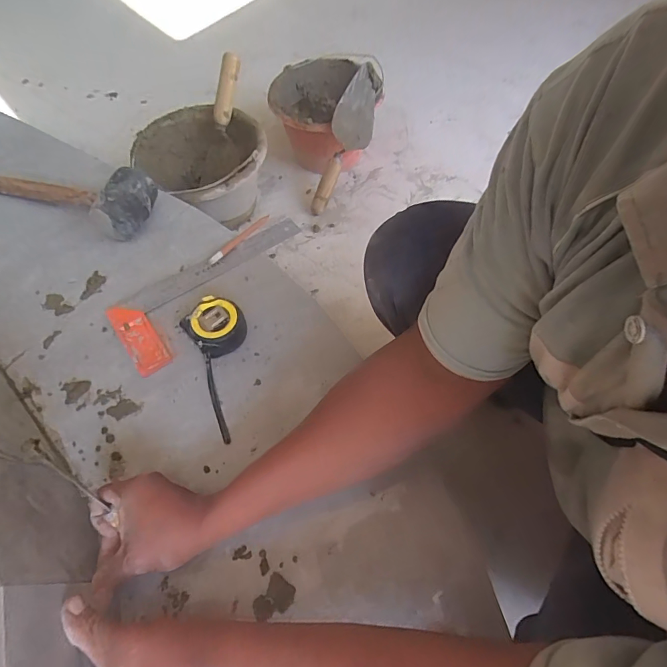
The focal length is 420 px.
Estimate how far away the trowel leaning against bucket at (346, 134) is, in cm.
85.6
